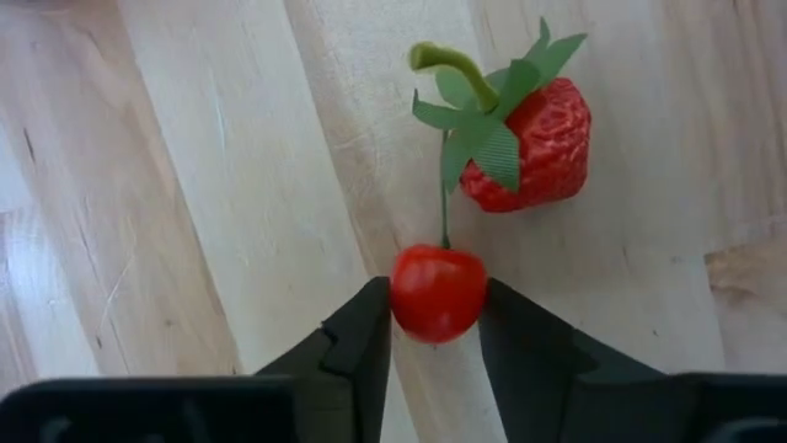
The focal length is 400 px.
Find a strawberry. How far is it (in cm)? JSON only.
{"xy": [547, 122], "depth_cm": 7.8}
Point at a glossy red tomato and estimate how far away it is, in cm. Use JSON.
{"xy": [438, 278], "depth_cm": 9.2}
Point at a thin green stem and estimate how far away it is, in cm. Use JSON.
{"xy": [431, 55], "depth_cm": 7.2}
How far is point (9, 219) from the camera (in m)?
0.115
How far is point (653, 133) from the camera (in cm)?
10.5
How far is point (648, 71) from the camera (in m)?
0.103
